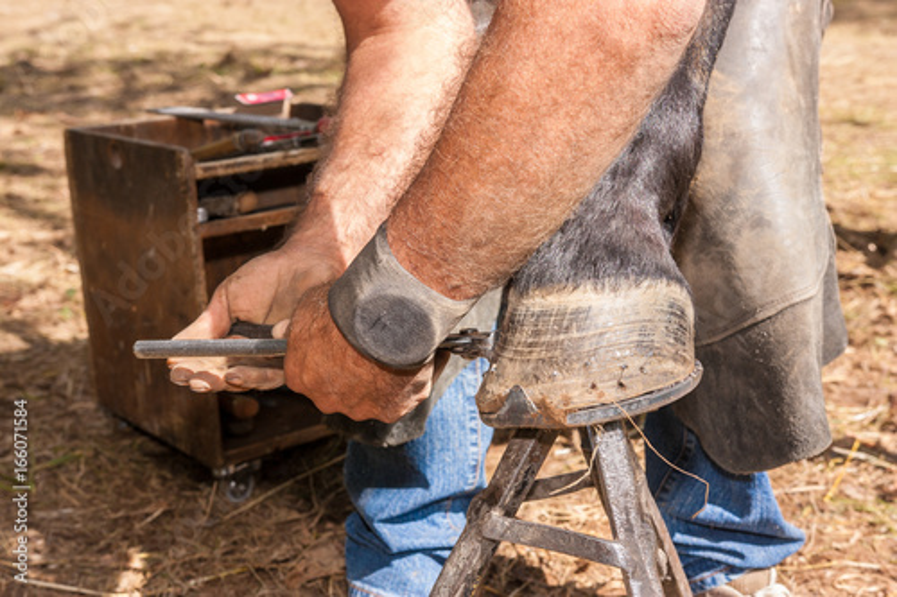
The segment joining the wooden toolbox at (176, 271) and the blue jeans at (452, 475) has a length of 1.7 feet.
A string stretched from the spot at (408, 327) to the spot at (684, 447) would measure 1.5 feet.
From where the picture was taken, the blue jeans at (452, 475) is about 4.5 feet away.
